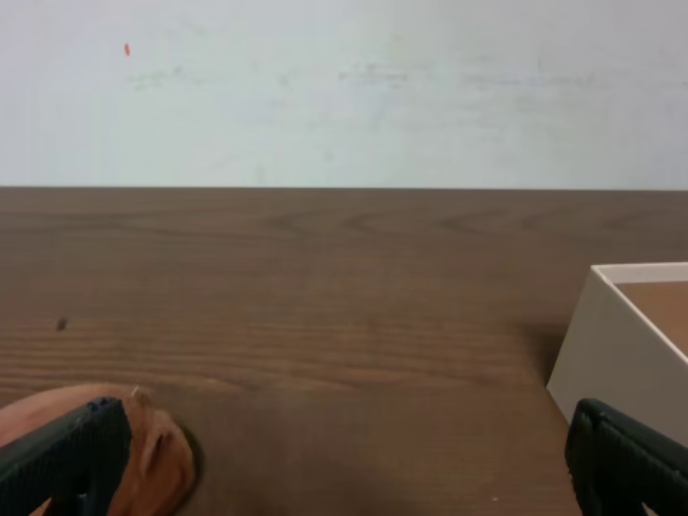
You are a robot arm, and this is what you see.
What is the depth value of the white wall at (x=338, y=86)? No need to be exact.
0.55 meters
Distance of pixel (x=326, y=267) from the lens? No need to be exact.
0.45 meters
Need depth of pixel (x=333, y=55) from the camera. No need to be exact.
0.53 meters
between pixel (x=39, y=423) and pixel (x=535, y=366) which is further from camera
pixel (x=535, y=366)
